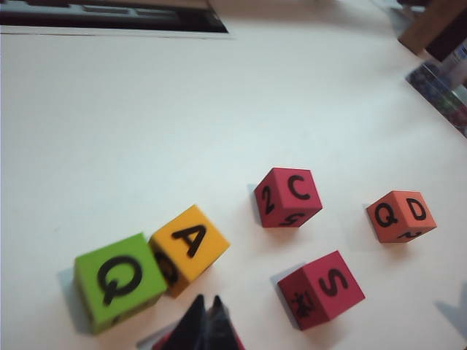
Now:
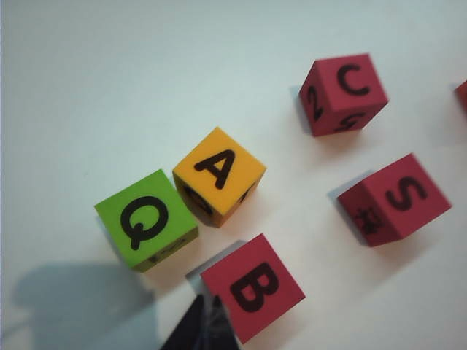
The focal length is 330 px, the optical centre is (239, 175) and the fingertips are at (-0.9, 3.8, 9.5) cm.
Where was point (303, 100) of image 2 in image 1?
[258, 197]
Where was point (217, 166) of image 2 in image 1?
[190, 237]
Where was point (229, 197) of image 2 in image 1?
[197, 267]
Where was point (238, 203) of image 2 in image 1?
[200, 274]
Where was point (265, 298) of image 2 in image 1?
out of view
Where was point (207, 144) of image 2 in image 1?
[184, 217]
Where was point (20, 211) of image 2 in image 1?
out of view
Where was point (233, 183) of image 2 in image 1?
[202, 254]
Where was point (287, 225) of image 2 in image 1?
[236, 302]
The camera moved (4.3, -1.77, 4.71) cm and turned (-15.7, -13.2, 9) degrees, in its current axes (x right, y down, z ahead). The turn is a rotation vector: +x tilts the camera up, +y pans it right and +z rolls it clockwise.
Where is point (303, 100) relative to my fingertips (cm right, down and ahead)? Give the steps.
Same point in image 1: (258, 197)
Lens distortion: small
Corrected for the turn = (258, 197) rotated by (15.7, 13.2, -9) degrees = (334, 95)
Disparity in x = 334 - 303 = 31 px
Pixels from centre = 334 - 239 = 95 px
Depth = (focal length × move right - pixels from centre × move ahead) / disparity = (330 × 4.3 - 95 × 4.71) / 31 = (1419 - 447.45) / 31 = 971.55 / 31 = 31.3 cm
Right of the camera = (x - centre x) × depth / focal length = (303 - 239) × 31.3 / 330 = 6.1 cm
Down from the camera = (y - centre y) × depth / focal length = (100 - 175) × 31.3 / 330 = -7.1 cm
From the fingertips = (right, down, depth) - fingertips = (6.1, -7.1, 31.3) - (-0.9, 3.8, 9.5) = (7.0, -10.9, 21.8) cm
Would the fingertips close on that exact spot? no
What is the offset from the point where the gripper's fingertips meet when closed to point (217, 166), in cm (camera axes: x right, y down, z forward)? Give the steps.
Same point in image 1: (190, 237)
Lens distortion: small
Corrected for the turn = (190, 237) rotated by (15.7, 13.2, -9) degrees = (270, 146)
Disparity in x = 270 - 217 = 53 px
Pixels from centre = 270 - 239 = 31 px
Depth = (focal length × move right - pixels from centre × move ahead) / disparity = (330 × 4.3 - 31 × 4.71) / 53 = (1419 - 146.01) / 53 = 1272.99 / 53 = 24.0 cm
Right of the camera = (x - centre x) × depth / focal length = (217 - 239) × 24.0 / 330 = -1.6 cm
Down from the camera = (y - centre y) × depth / focal length = (166 - 175) × 24.0 / 330 = -0.7 cm
From the fingertips = (right, down, depth) - fingertips = (-1.6, -0.7, 24.0) - (-0.9, 3.8, 9.5) = (-0.7, -4.5, 14.5) cm
Would the fingertips close on that exact spot? no
